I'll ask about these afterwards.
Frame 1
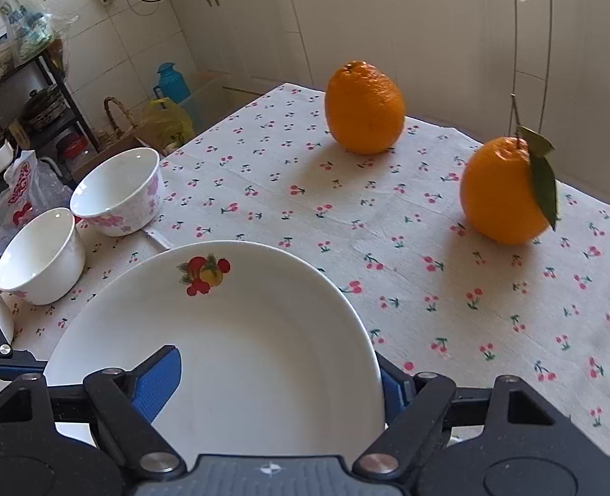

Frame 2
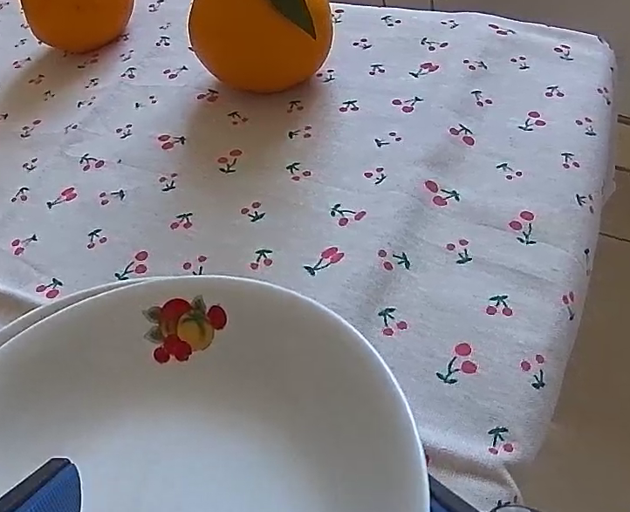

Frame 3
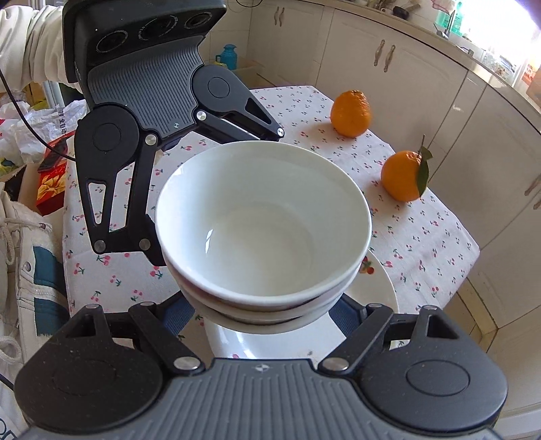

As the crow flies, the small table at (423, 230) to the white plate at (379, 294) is 18.8 cm.
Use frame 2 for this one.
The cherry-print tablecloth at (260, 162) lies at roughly 32.9 cm from the camera.
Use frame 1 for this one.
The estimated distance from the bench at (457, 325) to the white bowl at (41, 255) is 41.8 cm.
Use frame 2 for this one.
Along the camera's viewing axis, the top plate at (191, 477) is 16.7 cm out.
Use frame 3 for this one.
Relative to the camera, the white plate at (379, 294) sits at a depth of 23.6 cm.
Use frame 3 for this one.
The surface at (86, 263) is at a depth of 24.1 cm.
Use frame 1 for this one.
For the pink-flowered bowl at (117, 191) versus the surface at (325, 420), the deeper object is the pink-flowered bowl at (117, 191).
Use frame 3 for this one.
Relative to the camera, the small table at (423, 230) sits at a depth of 34.6 cm.
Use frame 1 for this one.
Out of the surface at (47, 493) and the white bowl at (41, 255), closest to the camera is the surface at (47, 493).
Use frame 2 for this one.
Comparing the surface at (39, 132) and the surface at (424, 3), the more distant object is the surface at (424, 3).
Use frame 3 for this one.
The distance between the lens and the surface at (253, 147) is 14.0 cm.
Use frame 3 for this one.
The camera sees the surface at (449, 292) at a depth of 28.8 cm.
